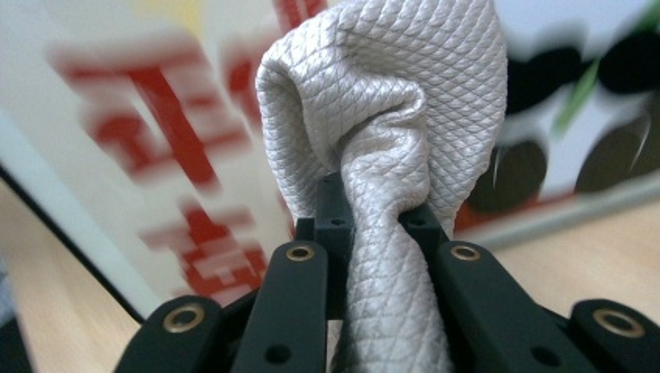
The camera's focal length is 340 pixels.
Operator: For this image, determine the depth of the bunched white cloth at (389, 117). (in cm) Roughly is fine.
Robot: 9 cm
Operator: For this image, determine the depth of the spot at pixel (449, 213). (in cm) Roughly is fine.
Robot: 11 cm
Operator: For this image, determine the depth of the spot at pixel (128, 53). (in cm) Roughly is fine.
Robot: 10 cm
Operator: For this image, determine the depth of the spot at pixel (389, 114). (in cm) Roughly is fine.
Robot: 9 cm
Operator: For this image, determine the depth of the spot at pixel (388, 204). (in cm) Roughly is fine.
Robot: 8 cm
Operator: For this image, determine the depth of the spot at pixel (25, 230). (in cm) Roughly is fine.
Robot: 23 cm
